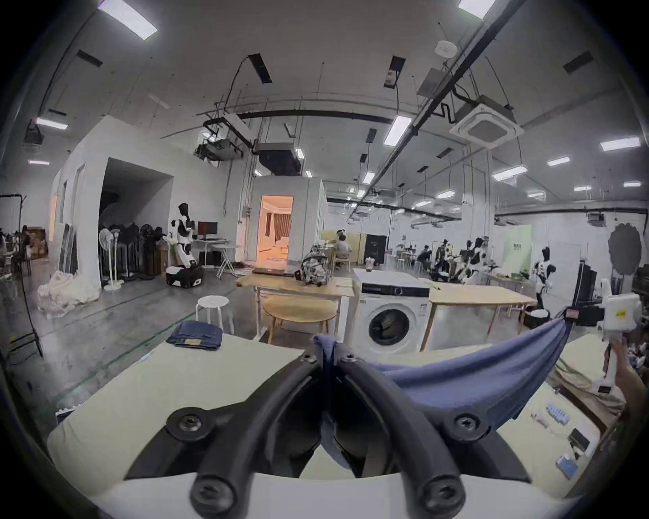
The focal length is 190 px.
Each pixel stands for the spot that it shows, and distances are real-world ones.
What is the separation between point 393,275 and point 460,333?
180.0 cm

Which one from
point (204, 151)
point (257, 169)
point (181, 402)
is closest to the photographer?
point (181, 402)

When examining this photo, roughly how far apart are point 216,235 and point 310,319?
5.294 m

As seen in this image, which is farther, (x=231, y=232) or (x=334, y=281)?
(x=231, y=232)

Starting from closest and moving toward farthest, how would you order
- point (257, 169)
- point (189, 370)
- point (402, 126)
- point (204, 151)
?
1. point (189, 370)
2. point (402, 126)
3. point (204, 151)
4. point (257, 169)

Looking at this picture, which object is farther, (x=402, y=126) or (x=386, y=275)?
(x=402, y=126)

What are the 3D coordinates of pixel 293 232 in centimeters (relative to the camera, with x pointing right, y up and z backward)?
(-105.1, 92.5, -630.6)

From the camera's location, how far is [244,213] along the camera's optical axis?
19.307 ft

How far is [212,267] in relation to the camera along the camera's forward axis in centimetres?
477.3

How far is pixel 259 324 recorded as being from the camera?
1.782 meters

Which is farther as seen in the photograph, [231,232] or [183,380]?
[231,232]

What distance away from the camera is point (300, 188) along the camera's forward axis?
6.164 m

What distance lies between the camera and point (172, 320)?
6.139 feet

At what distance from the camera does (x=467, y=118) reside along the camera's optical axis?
189.7 cm

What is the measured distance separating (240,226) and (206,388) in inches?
231.91

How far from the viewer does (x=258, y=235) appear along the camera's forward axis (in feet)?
20.722

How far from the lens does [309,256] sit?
1678 millimetres

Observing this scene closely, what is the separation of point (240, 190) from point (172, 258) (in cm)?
294.1

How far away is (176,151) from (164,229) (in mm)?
1935

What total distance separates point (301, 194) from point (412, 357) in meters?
6.084

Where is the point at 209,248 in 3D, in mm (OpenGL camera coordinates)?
(-3246, 317, -4817)

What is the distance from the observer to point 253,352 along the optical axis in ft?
2.721

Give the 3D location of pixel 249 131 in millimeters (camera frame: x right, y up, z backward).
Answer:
(-1723, 2955, -3561)
